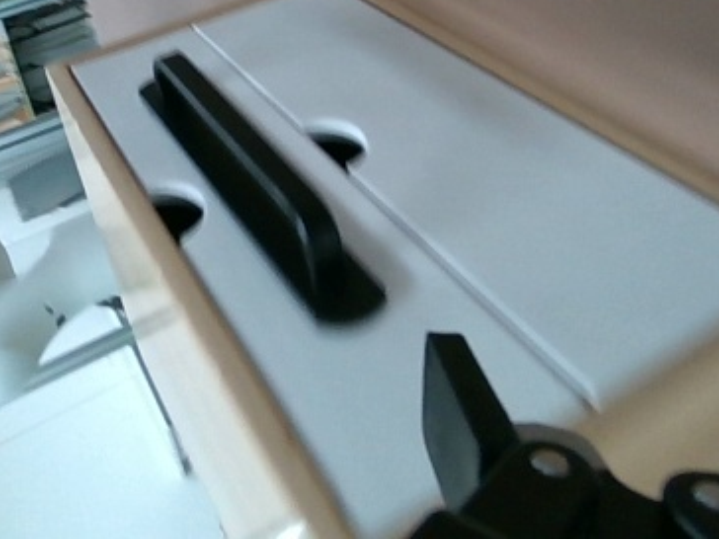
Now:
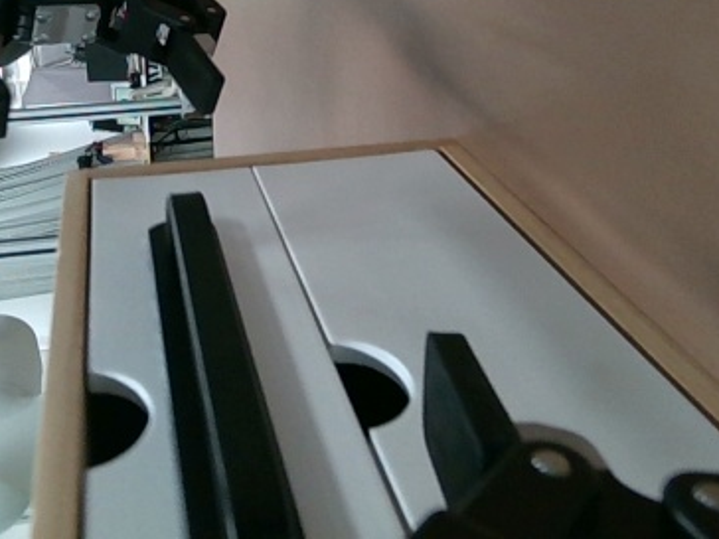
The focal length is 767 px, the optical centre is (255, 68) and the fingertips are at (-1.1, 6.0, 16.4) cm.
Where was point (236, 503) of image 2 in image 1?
[300, 210]
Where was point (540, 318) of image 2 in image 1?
[432, 76]
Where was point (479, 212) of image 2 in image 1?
[372, 16]
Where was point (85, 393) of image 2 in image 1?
[152, 205]
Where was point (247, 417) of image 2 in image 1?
[280, 174]
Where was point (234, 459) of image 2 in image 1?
[289, 189]
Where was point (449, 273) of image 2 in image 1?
[365, 63]
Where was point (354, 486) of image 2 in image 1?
[352, 201]
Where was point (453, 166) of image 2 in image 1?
out of view
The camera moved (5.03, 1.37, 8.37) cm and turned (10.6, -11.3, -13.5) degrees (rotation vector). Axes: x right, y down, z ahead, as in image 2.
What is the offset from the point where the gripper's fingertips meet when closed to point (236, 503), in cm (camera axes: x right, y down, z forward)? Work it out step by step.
Match in image 1: (300, 210)
Lens distortion: small
Without the rotation = (300, 210) rotated by (-10.6, 11.3, 13.5) degrees = (406, 395)
Parallax in x = 406 - 236 = 170 px
Pixels from centre = 406 - 255 = 151 px
Depth = (focal length * move right - pixels from centre * move ahead) / parallax = (767 * 5.03 - 151 * 8.37) / 170 = (3858.01 - 1263.87) / 170 = 2594.14 / 170 = 15.3 cm
Right of the camera = (x - centre x) * depth / focal length = (236 - 255) * 15.3 / 767 = -0.4 cm
Down from the camera = (y - centre y) * depth / focal length = (503 - 68) * 15.3 / 767 = 8.7 cm
Offset = (right, down, depth) - fingertips = (-0.4, 8.7, 15.3) - (-1.1, 6.0, 16.4) = (0.7, 2.7, -1.1) cm
Between the fingers? no
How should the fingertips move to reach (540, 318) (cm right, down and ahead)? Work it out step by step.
Match in image 1: (432, 76)
Lens distortion: small
Without the rotation = (432, 76) rotated by (-10.6, 11.3, 13.5) degrees = (582, 289)
Parallax in x = 582 - 540 = 42 px
Pixels from centre = 582 - 255 = 327 px
Depth = (focal length * move right - pixels from centre * move ahead) / parallax = (767 * 5.03 - 327 * 8.37) / 42 = (3858.01 - 2736.99) / 42 = 1121.02 / 42 = 26.7 cm
Right of the camera = (x - centre x) * depth / focal length = (540 - 255) * 26.7 / 767 = 9.9 cm
Down from the camera = (y - centre y) * depth / focal length = (318 - 68) * 26.7 / 767 = 8.7 cm
Offset = (right, down, depth) - fingertips = (9.9, 8.7, 26.7) - (-1.1, 6.0, 16.4) = (11.0, 2.7, 10.3) cm
Between the fingers? no
